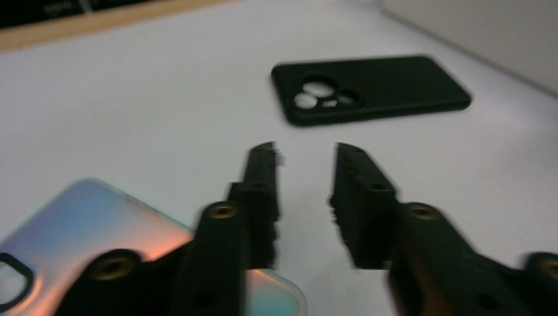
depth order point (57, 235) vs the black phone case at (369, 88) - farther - the black phone case at (369, 88)
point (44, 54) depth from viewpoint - 10.3in
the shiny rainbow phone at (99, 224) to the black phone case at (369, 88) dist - 8.4in
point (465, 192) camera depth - 7.3in
